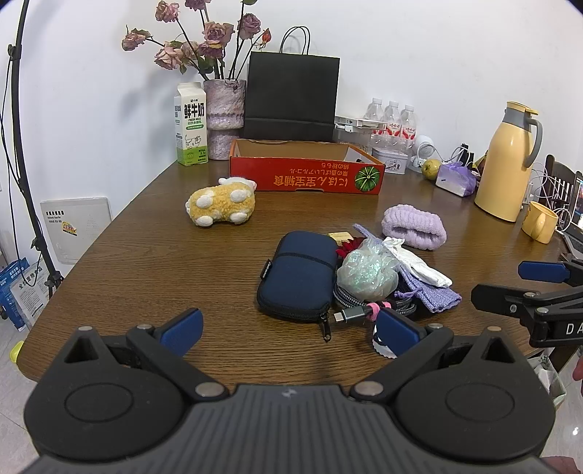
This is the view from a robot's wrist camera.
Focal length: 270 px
- If a lidar swept both from the same distance, which of the black paper bag at pixel (290, 101) or the navy pouch would it hit with fewer beams?
- The navy pouch
- Comparing the navy pouch with the black paper bag at pixel (290, 101), is it an error to call the navy pouch the larger one?
- Yes
- What sign is the milk carton at pixel (189, 103)'s horizontal offset from centre if rightward counts as positive, positive or negative?
- Negative
